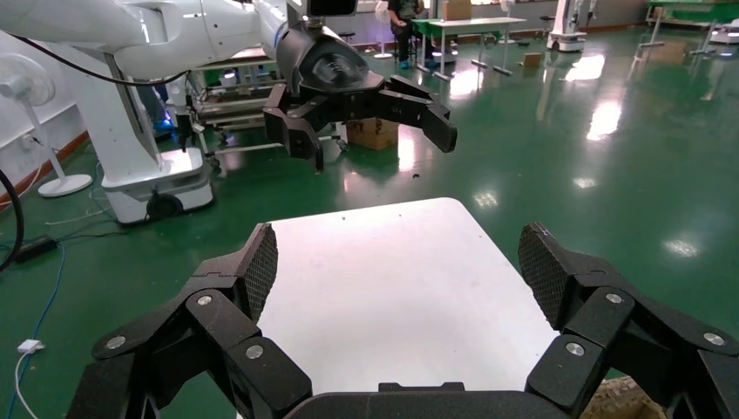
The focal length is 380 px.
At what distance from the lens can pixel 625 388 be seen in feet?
1.02
